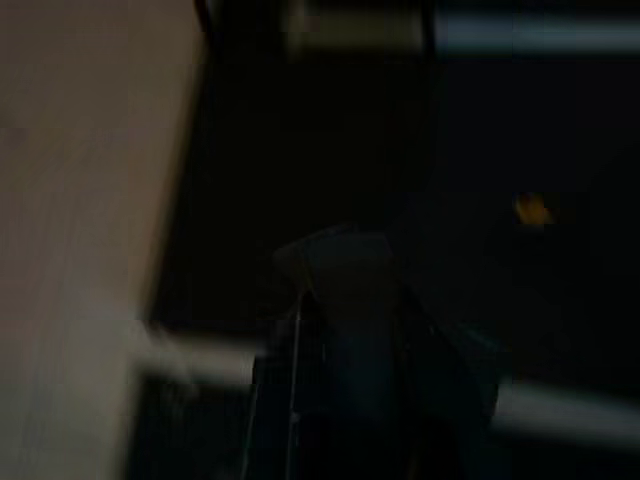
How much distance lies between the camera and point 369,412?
0.071 meters

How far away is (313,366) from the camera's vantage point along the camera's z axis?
7.2cm

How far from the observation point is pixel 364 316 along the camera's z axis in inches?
3.39

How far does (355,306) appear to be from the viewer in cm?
8.8

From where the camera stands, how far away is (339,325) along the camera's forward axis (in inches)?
3.31

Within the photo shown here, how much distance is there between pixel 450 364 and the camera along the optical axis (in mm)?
71

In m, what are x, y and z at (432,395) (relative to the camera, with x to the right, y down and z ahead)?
(0.018, 0.026, 0.065)

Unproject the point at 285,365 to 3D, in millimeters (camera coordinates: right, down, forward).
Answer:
(-6, 23, 72)

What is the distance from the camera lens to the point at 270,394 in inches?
2.63

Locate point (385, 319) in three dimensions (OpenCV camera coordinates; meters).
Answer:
(0.014, 0.018, 0.086)

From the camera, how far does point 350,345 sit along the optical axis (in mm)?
81

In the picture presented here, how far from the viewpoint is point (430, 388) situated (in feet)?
0.217
